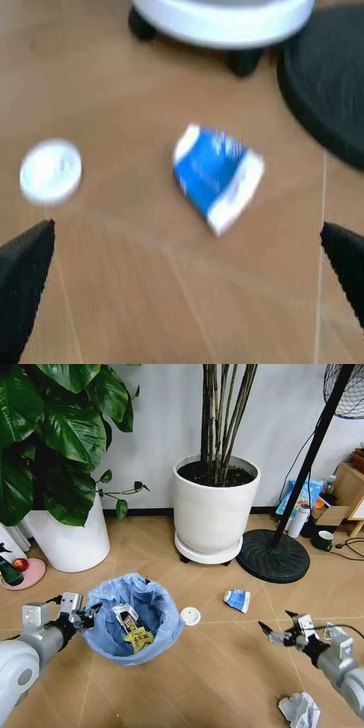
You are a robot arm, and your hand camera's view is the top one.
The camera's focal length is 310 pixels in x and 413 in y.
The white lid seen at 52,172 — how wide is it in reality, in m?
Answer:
Approximately 0.095 metres.
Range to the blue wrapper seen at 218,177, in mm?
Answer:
Roughly 450 millimetres from the viewpoint.
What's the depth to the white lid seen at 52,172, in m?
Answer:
Roughly 0.482 metres from the viewpoint.
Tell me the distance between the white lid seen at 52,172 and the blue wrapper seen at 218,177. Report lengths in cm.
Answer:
Best guess: 25.3 centimetres.
